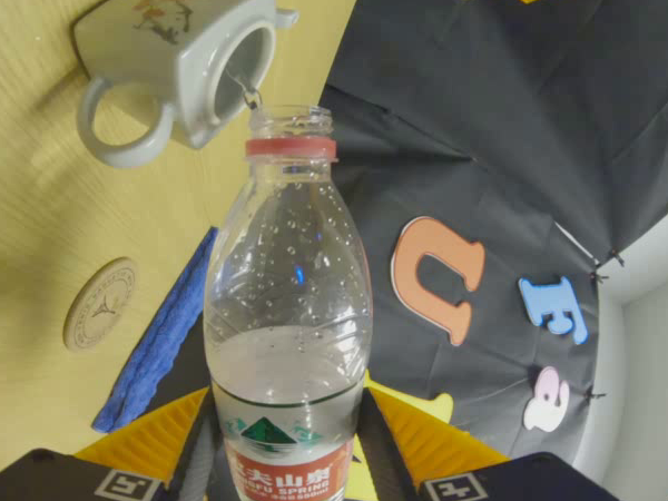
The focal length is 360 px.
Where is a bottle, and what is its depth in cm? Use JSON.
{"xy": [288, 280], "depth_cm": 11.0}
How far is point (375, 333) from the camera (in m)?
0.762
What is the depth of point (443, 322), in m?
0.846
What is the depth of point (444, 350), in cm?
80.9
